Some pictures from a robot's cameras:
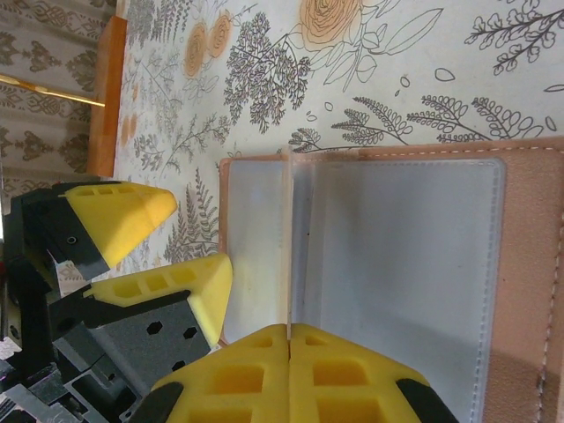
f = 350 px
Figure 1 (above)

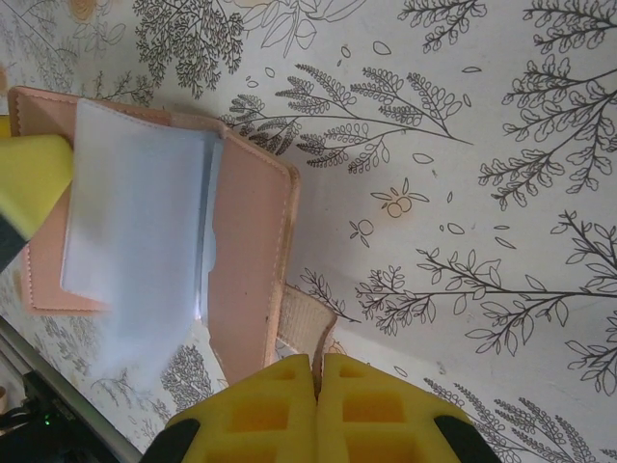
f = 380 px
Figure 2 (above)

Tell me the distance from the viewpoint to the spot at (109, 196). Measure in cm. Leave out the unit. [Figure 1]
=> 20.8
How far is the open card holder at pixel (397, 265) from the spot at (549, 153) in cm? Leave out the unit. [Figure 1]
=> 4.7
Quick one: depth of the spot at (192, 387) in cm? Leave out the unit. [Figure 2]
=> 22.2
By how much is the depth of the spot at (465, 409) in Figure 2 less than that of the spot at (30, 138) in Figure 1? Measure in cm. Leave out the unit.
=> 43.3
